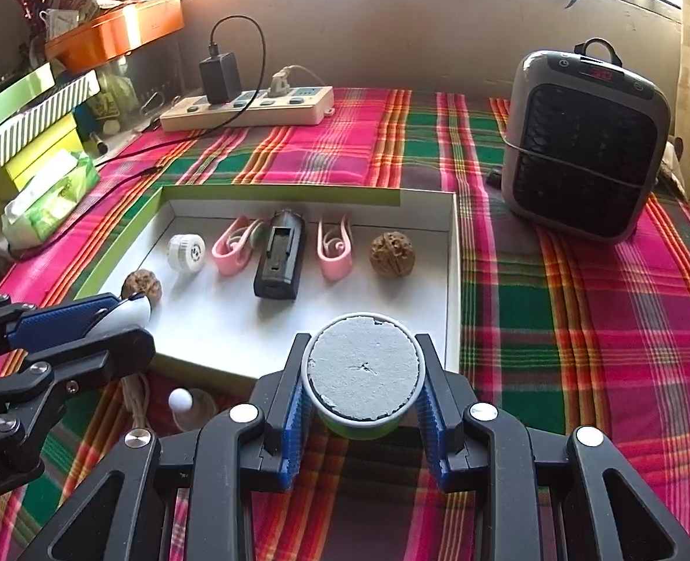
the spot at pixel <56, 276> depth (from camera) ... 267mm.
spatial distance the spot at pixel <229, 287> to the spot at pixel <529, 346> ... 194mm.
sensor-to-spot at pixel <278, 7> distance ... 462mm.
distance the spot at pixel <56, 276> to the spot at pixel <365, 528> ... 336mm.
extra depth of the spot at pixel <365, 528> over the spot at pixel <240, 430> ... 60mm.
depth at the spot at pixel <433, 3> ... 402mm.
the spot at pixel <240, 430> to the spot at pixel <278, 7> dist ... 625mm.
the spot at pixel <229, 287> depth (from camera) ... 237mm.
